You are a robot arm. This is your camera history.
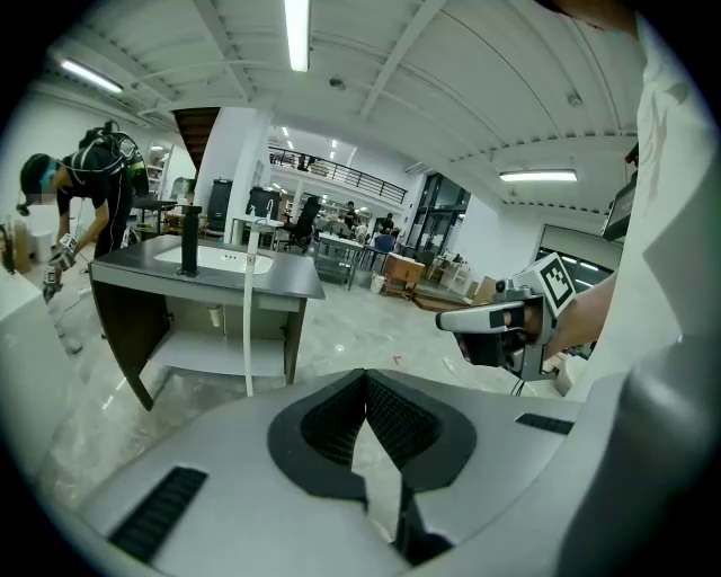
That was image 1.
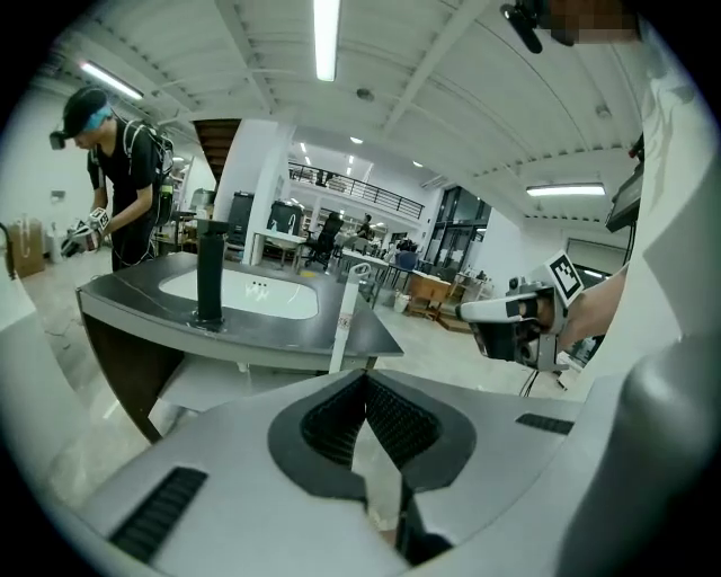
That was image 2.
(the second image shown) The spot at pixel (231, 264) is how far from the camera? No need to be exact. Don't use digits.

Sixty centimetres.

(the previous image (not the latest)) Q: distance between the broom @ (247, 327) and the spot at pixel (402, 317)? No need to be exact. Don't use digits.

Two hundred twenty-four centimetres.

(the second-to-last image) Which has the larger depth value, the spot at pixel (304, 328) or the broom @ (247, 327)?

The spot at pixel (304, 328).

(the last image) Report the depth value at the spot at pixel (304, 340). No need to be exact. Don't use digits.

Thirty-one centimetres.

